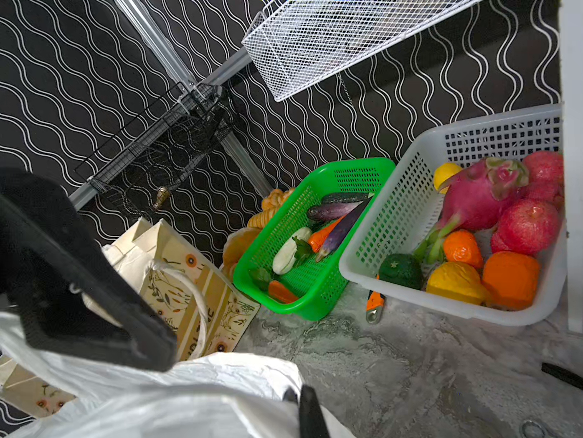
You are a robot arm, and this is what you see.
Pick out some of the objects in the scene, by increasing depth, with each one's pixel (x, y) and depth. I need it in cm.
red pomegranate: [528, 226]; 31.9 cm
orange fruit: [511, 278]; 32.7 cm
pink dragon fruit: [477, 195]; 37.1 cm
red pomegranate: [552, 192]; 37.5 cm
orange fruit: [461, 245]; 39.2 cm
red pomegranate: [541, 165]; 40.1 cm
white wire basket: [295, 45]; 42.2 cm
green plastic basket: [318, 287]; 45.6 cm
orange utility knife: [375, 303]; 47.4 cm
purple eggplant: [332, 242]; 61.7 cm
floral paper bag: [230, 313]; 62.9 cm
purple eggplant: [328, 212]; 68.2 cm

